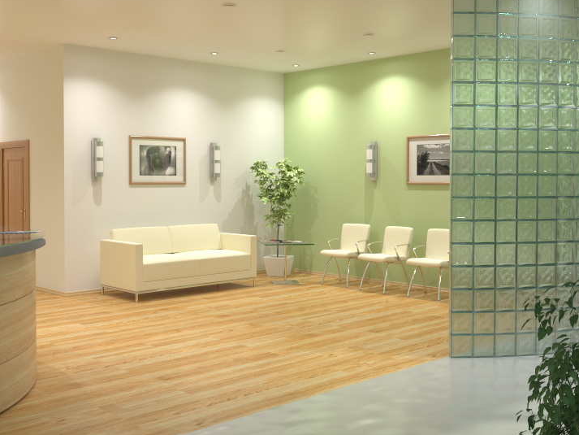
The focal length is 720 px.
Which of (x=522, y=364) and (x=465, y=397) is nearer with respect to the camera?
(x=465, y=397)

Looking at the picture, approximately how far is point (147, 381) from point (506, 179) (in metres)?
3.50

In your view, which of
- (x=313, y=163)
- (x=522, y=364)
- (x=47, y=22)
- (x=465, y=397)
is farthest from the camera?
(x=313, y=163)

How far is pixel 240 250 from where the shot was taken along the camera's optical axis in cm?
1054

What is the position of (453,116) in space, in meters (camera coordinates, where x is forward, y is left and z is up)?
(6.32, -1.42, 0.87)

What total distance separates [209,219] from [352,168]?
234cm

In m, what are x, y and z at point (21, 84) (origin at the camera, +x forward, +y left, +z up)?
(10.20, 3.89, 1.93)

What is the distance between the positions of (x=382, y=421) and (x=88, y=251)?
6.02m

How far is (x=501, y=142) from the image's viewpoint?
6.39m

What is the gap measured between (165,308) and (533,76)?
4.86 meters

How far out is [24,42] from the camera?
9212 millimetres

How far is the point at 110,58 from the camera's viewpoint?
9793 millimetres

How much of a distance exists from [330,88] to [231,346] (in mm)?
5871

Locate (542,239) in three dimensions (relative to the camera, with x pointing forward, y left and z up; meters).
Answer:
(6.53, -2.24, -0.19)

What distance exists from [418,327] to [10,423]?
4468mm

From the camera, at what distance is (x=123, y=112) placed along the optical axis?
9968 millimetres

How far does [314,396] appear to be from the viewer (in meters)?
5.25

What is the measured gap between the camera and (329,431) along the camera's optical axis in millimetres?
4531

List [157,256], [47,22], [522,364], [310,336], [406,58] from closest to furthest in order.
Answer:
[522,364] < [310,336] < [47,22] < [157,256] < [406,58]

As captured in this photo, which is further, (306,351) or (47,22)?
(47,22)

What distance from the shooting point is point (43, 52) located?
968cm

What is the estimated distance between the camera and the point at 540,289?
655cm

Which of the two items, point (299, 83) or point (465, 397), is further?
point (299, 83)
